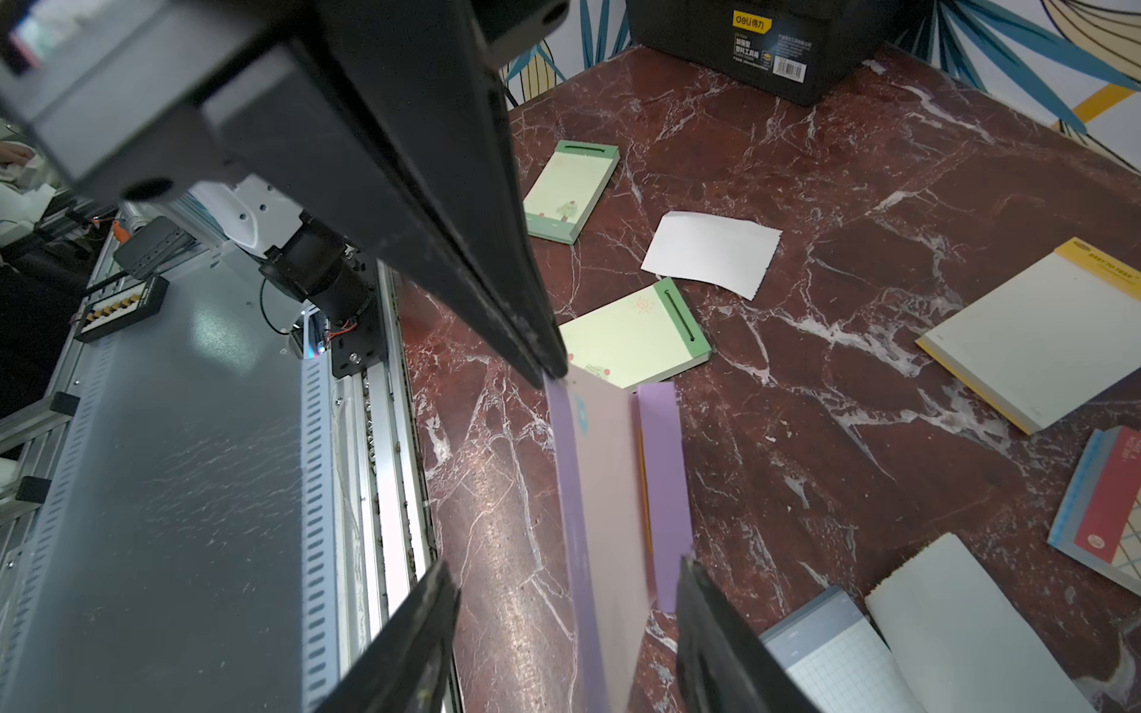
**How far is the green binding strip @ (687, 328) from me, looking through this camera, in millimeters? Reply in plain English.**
The depth of the green binding strip @ (687, 328) is 387 mm.

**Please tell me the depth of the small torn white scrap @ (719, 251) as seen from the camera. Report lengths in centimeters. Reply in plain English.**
The small torn white scrap @ (719, 251) has a depth from the camera of 43.1 cm.

